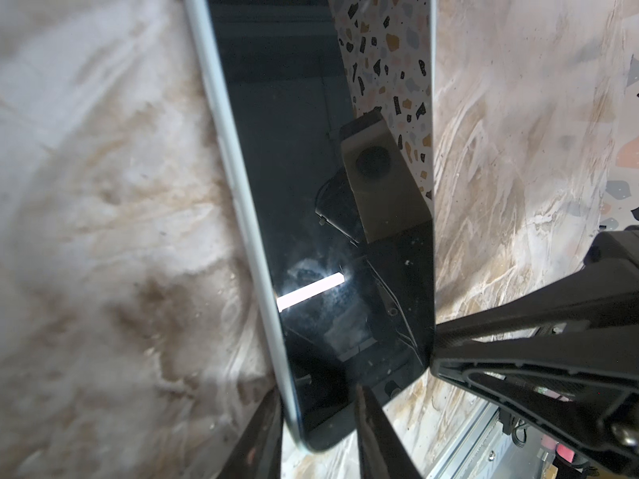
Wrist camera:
Please state the horizontal and vertical adjustment that aligns the gripper's axis with the phone at [336, 218]. (Unit: inches) A rough figure will do. Just the number. Count right and down as positive. (0, -2)
How far forward must the end effector still travel before its fingertips draw level with the phone at [336, 218], in inches? A rough figure will do. Just the number. 1
